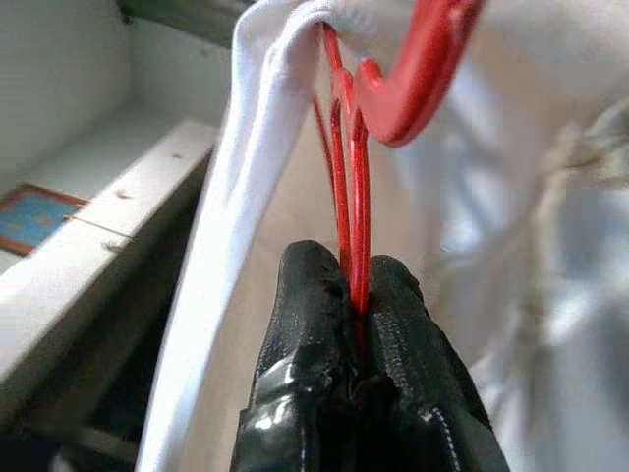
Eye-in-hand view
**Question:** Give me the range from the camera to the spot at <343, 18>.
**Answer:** 10.2 centimeters

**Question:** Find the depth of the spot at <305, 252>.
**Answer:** 8.1 centimeters

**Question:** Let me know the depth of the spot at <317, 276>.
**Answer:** 7.3 centimeters

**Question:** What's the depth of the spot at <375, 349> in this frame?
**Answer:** 6.4 centimeters

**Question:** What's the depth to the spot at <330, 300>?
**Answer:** 6.7 centimeters

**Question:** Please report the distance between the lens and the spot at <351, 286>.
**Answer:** 7.2 centimeters

